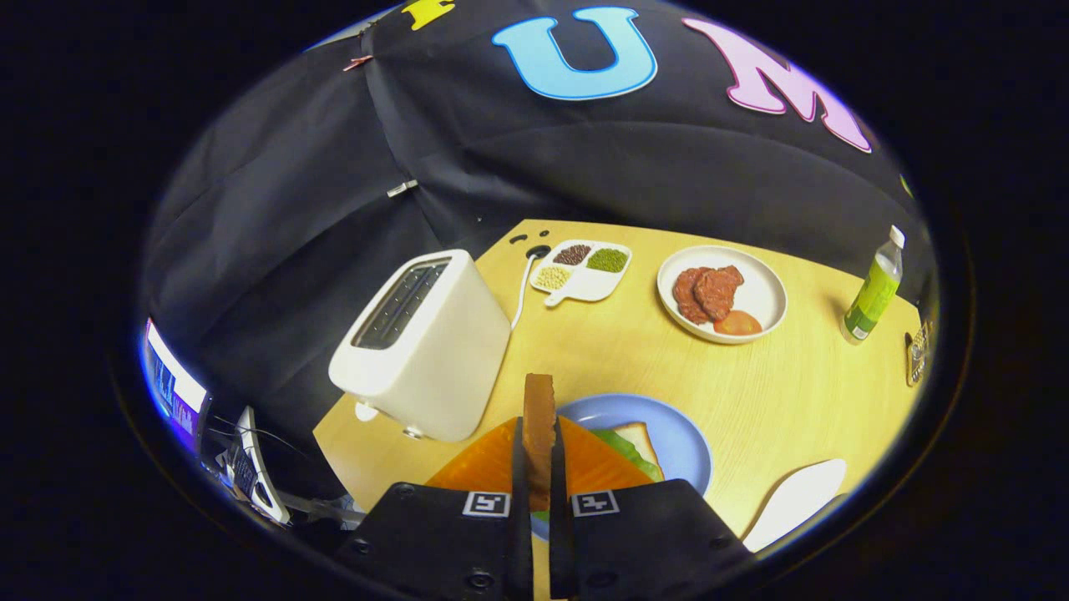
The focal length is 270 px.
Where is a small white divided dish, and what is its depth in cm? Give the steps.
Location: (585, 284)
Opposite edges: (530, 277), (629, 265)
Apparent size = √((629 − 530)² + (277 − 265)²) = 100 px
Actual size ≈ 17.2 cm
Depth = focal length × actual size ÷ apparent size = 270 × 17.2 ÷ 100 = 46.4 cm
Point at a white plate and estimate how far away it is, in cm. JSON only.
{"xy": [756, 287], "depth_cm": 32.7}
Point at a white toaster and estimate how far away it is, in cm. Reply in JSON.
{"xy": [426, 342], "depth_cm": 22.8}
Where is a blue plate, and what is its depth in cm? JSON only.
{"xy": [681, 435], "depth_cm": 21.8}
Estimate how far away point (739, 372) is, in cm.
25.5
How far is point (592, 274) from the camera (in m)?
0.441
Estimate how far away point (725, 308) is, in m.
0.301
